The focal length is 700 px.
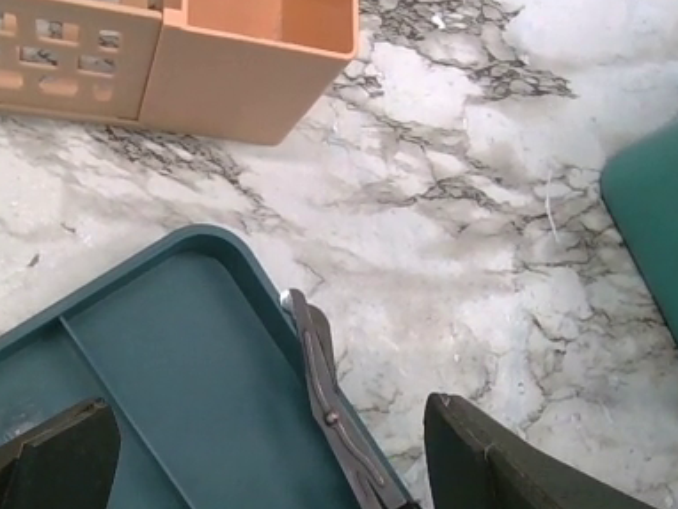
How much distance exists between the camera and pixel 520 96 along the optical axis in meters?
0.397

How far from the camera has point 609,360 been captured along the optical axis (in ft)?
1.257

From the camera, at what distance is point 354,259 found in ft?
1.108

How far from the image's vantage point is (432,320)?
1.139 feet

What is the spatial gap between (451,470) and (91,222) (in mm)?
218

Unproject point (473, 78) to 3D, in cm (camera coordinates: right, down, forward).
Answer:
(7.1, -9.3, 38.7)

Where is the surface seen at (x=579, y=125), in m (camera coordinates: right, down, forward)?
(0.136, -0.072, 0.409)

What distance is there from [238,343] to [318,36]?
133 millimetres

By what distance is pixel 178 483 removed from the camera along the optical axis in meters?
0.274

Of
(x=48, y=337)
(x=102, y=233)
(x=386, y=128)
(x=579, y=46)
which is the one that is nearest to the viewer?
(x=48, y=337)

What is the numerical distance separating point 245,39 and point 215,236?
82 mm

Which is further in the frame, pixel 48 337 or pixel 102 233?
pixel 102 233

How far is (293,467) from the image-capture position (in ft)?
0.991

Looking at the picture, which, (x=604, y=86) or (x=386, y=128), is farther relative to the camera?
(x=604, y=86)

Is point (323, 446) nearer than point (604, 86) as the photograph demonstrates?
Yes

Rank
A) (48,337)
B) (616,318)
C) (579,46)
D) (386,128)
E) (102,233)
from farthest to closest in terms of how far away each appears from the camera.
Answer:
(579,46) → (616,318) → (386,128) → (102,233) → (48,337)

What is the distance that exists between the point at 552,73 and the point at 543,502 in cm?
36.2

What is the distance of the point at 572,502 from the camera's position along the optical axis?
0.282 feet

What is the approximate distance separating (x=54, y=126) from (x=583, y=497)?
0.898ft

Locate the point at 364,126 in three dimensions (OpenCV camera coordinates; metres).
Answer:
(0.012, -0.063, 0.355)

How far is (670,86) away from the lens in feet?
1.450

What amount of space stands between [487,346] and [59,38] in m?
0.239

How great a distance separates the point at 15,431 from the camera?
262 mm
